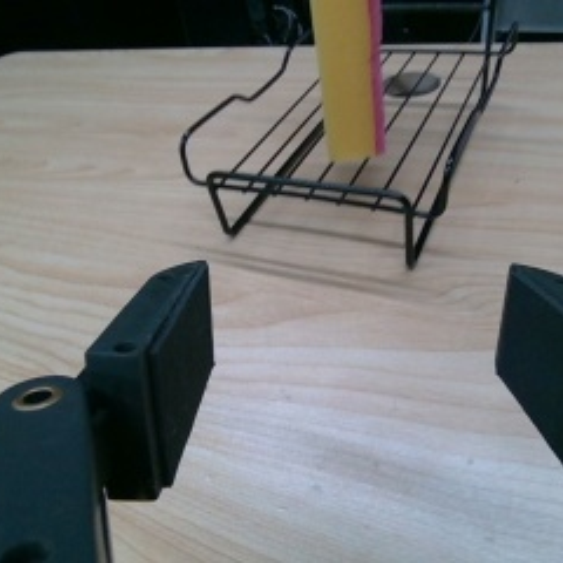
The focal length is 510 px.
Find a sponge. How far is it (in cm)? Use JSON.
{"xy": [360, 34], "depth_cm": 22.7}
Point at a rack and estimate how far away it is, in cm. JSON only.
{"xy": [439, 85], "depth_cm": 40.2}
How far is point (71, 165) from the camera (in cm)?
39.9
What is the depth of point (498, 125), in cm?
34.5
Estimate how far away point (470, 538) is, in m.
0.162
